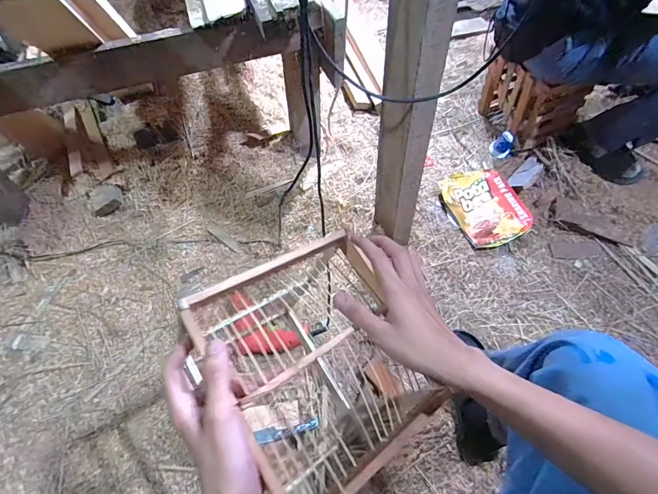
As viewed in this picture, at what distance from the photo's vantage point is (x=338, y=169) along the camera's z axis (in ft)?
4.056

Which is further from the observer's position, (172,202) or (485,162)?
(485,162)

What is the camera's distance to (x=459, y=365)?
0.339 meters

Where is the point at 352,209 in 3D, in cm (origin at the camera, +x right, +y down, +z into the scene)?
(7.3, -11.9, 112.4)

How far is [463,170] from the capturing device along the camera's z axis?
4.098 ft

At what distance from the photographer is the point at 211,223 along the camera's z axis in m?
1.107

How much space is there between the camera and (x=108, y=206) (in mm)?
1081

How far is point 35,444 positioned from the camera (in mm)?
782

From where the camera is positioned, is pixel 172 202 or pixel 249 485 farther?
pixel 172 202

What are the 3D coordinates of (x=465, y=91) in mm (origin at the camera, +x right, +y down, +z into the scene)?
(565, -644, 1469)

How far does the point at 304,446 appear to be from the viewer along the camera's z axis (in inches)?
28.75

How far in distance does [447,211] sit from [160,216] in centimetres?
91.1

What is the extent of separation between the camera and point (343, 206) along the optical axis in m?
1.126

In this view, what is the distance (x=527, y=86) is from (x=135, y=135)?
1.269 metres

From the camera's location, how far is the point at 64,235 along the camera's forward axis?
105.3cm

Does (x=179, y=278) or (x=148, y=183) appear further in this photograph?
(x=148, y=183)

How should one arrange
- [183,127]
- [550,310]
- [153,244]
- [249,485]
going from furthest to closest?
[183,127], [153,244], [550,310], [249,485]

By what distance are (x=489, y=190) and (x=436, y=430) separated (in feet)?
2.487

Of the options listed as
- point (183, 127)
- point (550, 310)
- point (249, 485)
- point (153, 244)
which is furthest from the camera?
point (183, 127)

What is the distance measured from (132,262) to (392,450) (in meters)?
0.857

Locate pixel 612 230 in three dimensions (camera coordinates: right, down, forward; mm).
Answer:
(851, -50, 1067)

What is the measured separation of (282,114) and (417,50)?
0.835m

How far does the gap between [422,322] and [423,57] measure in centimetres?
47.1
